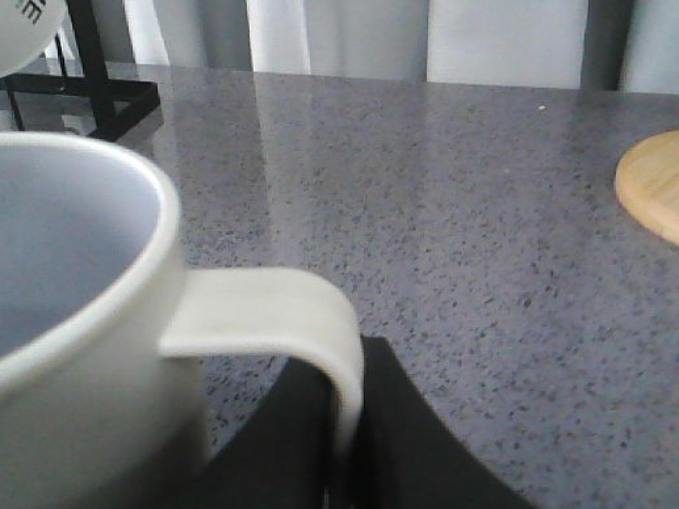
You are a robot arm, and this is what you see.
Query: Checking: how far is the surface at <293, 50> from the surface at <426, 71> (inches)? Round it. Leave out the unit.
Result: 4
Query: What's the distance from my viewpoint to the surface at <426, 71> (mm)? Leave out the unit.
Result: 480
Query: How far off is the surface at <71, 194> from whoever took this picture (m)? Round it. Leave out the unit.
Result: 0.10
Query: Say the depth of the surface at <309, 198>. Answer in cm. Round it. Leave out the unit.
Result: 33
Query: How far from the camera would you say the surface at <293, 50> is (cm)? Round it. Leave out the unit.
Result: 48
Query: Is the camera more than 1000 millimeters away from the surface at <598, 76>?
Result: Nope.
